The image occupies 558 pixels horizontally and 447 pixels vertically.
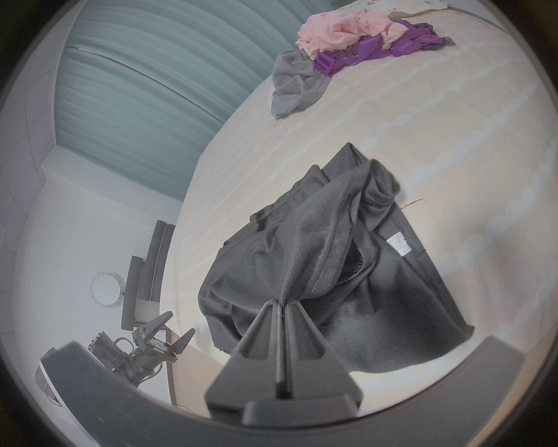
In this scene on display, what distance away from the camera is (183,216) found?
790 mm

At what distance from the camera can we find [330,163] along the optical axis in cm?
16.8

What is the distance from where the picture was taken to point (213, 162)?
27.54 inches

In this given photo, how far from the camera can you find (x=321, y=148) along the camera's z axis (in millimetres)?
201

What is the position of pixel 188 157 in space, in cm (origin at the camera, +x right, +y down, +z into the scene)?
(-114.2, -84.2, 163.9)

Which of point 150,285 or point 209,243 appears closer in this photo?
point 209,243

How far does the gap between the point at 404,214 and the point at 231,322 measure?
23.6cm

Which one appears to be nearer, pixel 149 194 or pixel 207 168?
pixel 207 168

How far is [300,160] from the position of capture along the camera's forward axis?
22.5cm

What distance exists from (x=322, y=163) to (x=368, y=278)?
152 millimetres

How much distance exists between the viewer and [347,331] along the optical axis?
3.97 inches

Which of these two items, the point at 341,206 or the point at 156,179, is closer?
the point at 341,206

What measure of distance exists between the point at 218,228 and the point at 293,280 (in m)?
0.312

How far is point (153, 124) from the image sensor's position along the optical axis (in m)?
1.162

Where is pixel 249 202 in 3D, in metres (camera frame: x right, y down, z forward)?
(-0.057, -0.041, 0.292)

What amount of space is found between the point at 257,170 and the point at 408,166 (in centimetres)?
27.1

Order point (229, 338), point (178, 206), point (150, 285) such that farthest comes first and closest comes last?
1. point (178, 206)
2. point (150, 285)
3. point (229, 338)

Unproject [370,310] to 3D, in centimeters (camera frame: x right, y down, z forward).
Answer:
(7.1, 6.6, 9.6)

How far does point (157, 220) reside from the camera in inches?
77.66

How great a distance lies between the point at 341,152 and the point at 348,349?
7.63 inches

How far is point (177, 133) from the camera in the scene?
52.39 inches

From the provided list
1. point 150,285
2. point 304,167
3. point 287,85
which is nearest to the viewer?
point 304,167

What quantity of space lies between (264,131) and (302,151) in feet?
0.710
